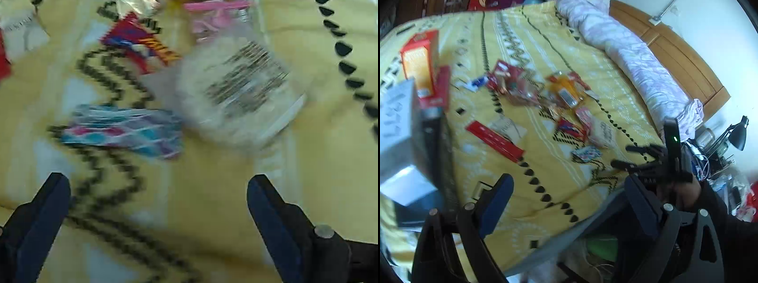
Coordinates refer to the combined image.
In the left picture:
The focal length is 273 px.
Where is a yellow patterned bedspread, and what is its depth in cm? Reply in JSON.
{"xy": [361, 59], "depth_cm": 18.6}
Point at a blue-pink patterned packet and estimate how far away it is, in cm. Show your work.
Position in the image: (126, 132)
Edge pixels: (69, 122), (182, 136)
Size in the image = √((182 − 69)² + (136 − 122)²) = 114 px
True size ≈ 7.6 cm
Distance from the camera = focal length × true size / size in the image = 273 × 7.6 / 114 = 18.2 cm
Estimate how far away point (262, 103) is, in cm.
15.4
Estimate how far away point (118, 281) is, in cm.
13.8
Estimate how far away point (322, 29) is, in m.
0.209
